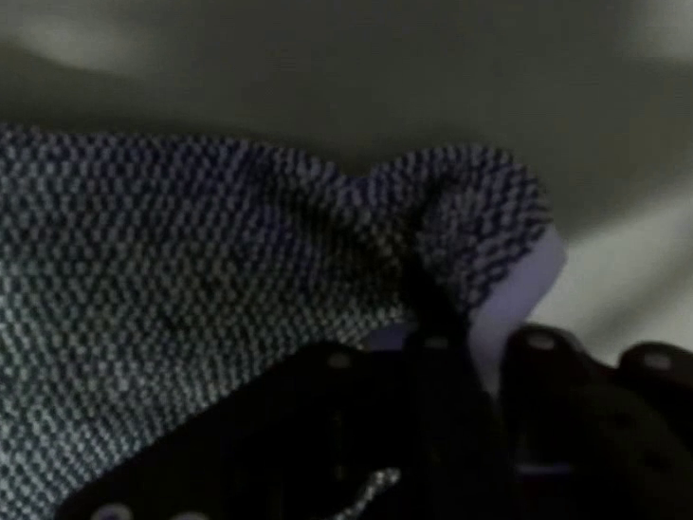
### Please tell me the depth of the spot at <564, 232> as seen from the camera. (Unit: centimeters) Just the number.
19.1

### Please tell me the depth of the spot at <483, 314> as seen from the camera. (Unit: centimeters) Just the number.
14.0

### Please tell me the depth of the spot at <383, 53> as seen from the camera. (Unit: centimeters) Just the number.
17.3

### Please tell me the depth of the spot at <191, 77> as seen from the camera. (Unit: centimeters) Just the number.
17.1

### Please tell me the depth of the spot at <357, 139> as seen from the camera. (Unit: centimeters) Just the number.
17.9

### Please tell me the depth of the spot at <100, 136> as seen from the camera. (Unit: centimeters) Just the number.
15.9

